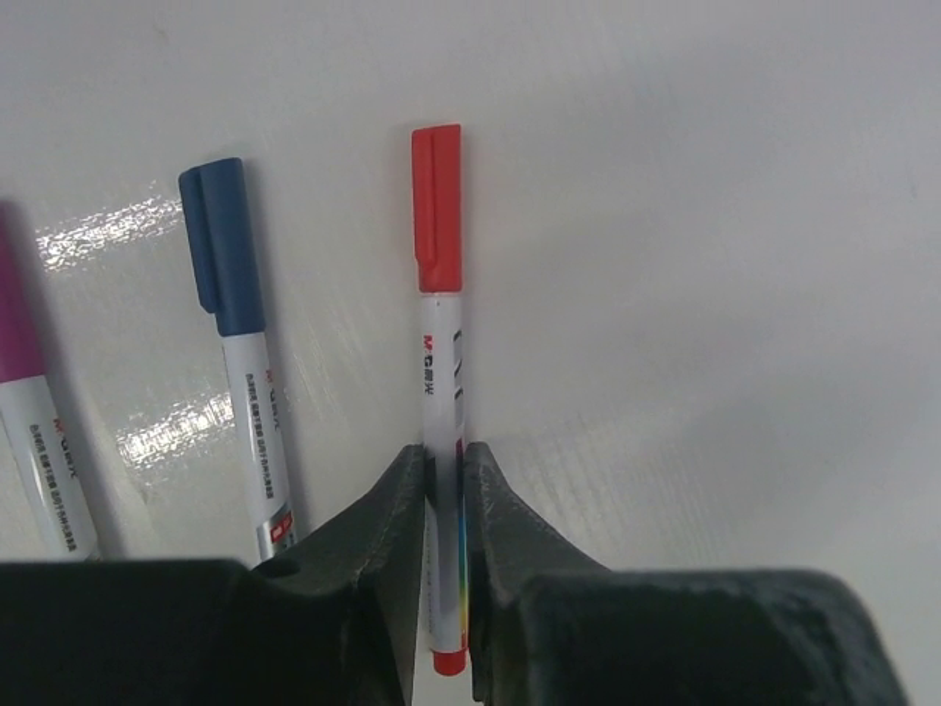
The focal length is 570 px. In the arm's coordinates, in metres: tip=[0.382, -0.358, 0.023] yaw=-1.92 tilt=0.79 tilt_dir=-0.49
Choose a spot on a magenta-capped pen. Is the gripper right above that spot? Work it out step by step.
Magenta-capped pen: pixel (27, 408)
Where the gripper would land: (446, 454)
Gap right in the picture ~ -0.097 m
Gap up in the picture ~ 0.014 m
Picture right, in the arm's axes = (cos(yaw), sin(yaw)) = (cos(-1.92), sin(-1.92)) = (-0.342, -0.940)
Picture up, in the arm's axes = (-sin(yaw), cos(yaw)) = (0.940, -0.342)
Move = gap right * picture right + gap up * picture up = -0.097 * (-0.342, -0.940) + 0.014 * (0.940, -0.342) = (0.046, 0.086) m
Target = tip + move = (0.382, -0.358) + (0.046, 0.086) = (0.428, -0.272) m
Distance to move = sqrt(0.046**2 + 0.086**2) = 0.098 m
Lined up (within 0.02 m)? 0.098 >= 0.02, so no
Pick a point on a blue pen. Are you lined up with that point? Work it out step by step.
Blue pen: pixel (210, 187)
Where the gripper would land: (446, 454)
Gap right in the picture ~ -0.054 m
Gap up in the picture ~ 0.064 m
Picture right, in the arm's axes = (cos(yaw), sin(yaw)) = (cos(-1.92), sin(-1.92)) = (-0.342, -0.940)
Picture up, in the arm's axes = (-sin(yaw), cos(yaw)) = (0.940, -0.342)
Move = gap right * picture right + gap up * picture up = -0.054 * (-0.342, -0.940) + 0.064 * (0.940, -0.342) = (0.079, 0.029) m
Target = tip + move = (0.382, -0.358) + (0.079, 0.029) = (0.461, -0.329) m
Distance to move = sqrt(0.079**2 + 0.029**2) = 0.084 m
Lined up (within 0.02 m)? 0.084 >= 0.02, so no
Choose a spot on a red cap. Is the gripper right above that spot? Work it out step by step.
Red cap: pixel (435, 146)
Where the gripper would land: (446, 454)
Gap right in the picture ~ -0.003 m
Gap up in the picture ~ 0.076 m
Picture right, in the arm's axes = (cos(yaw), sin(yaw)) = (cos(-1.92), sin(-1.92)) = (-0.342, -0.940)
Picture up, in the arm's axes = (-sin(yaw), cos(yaw)) = (0.940, -0.342)
Move = gap right * picture right + gap up * picture up = -0.003 * (-0.342, -0.940) + 0.076 * (0.940, -0.342) = (0.072, -0.023) m
Target = tip + move = (0.382, -0.358) + (0.072, -0.023) = (0.454, -0.381) m
Distance to move = sqrt(0.072**2 + (-0.023)**2) = 0.076 m
Lined up (within 0.02 m)? 0.076 >= 0.02, so no
